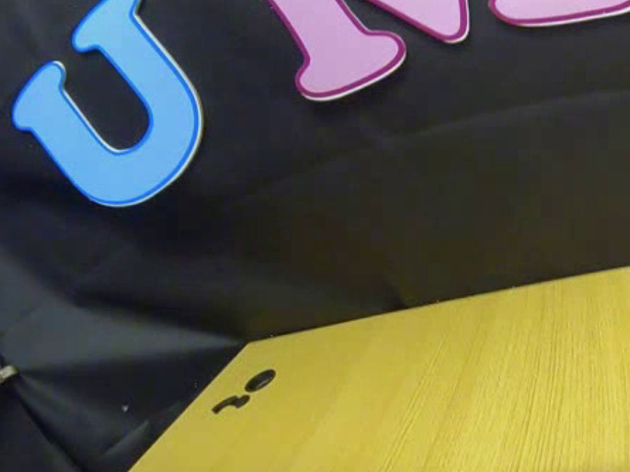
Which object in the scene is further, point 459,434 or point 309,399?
point 309,399

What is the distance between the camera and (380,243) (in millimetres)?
556

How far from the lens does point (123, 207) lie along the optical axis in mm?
624

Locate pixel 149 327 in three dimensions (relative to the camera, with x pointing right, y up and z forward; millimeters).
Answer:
(-288, -165, 728)

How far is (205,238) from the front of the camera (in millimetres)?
628

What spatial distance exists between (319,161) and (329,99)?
0.086 metres

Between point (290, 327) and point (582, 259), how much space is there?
1.413 feet

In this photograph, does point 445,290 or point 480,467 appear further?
point 445,290

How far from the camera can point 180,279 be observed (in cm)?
67.0

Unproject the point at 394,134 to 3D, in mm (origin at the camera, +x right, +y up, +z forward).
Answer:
(82, 127, 475)

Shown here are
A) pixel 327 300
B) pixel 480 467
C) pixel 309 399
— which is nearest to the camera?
pixel 480 467

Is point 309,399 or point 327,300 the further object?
point 327,300

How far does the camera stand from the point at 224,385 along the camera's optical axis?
0.674m

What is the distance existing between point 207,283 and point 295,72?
37.0cm

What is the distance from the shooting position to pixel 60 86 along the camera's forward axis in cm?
55.0

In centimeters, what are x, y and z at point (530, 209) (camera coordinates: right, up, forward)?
(23.3, 4.4, 46.1)

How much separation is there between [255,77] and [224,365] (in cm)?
53.6

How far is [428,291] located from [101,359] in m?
0.612

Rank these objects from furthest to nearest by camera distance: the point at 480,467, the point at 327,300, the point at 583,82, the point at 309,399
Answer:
the point at 327,300 > the point at 309,399 > the point at 583,82 > the point at 480,467

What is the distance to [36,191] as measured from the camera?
644 mm

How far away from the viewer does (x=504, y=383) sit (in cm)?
35.7

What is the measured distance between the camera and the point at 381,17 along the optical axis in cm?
41.3

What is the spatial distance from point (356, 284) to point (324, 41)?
353 mm
